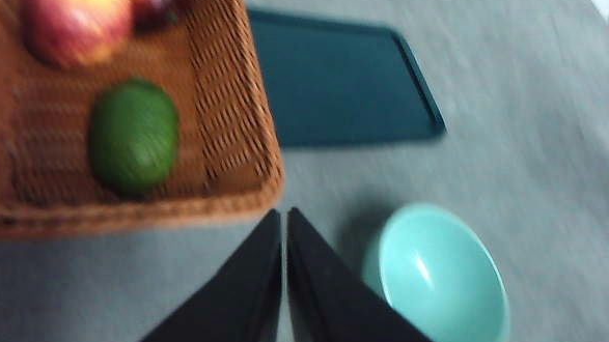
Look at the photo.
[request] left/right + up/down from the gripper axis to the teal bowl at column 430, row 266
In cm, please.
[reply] right by 12.4 cm; down by 19.9 cm
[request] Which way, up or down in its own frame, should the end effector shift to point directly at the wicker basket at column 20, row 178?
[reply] down
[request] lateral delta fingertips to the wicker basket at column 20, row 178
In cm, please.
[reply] left by 16.7 cm
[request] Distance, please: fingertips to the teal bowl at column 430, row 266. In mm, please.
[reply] 328 mm
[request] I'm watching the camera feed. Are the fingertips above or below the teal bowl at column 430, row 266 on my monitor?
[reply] above
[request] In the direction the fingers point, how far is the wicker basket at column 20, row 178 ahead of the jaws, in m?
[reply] 0.158 m
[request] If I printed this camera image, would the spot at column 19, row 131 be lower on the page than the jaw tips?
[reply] no
